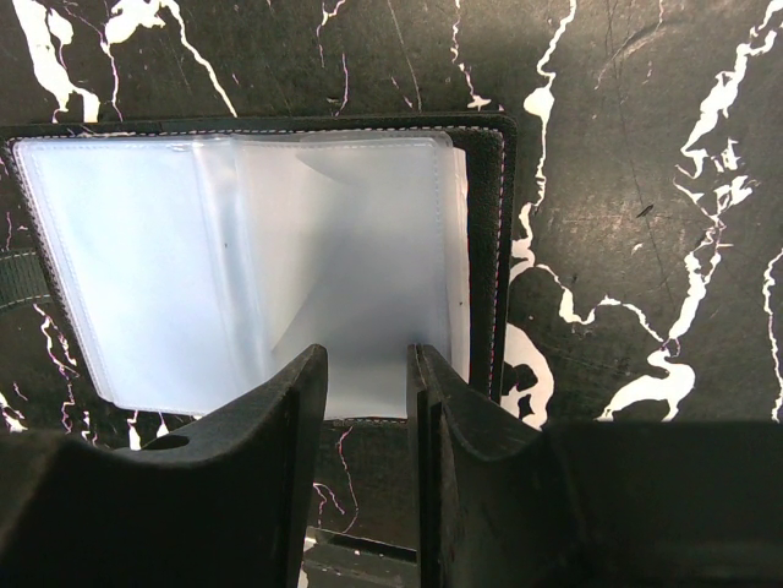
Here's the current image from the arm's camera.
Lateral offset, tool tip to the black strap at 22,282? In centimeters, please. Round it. Relative to the jaws, the side-to-side position of the black strap at 22,282 is 13 cm left.
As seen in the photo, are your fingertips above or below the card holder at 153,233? The fingertips appear below the card holder at 153,233 in the photo.
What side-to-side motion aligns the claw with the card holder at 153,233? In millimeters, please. Laterally, the card holder at 153,233 lies away from the gripper tips by 64 mm left.
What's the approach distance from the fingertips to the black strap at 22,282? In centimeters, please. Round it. Counting only the direction the gripper points, the black strap at 22,282 is ahead of the jaw tips by 4 cm.
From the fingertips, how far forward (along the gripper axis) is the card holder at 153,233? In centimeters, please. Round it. For the fingertips to be even with the card holder at 153,233, the arm must advance 3 cm.
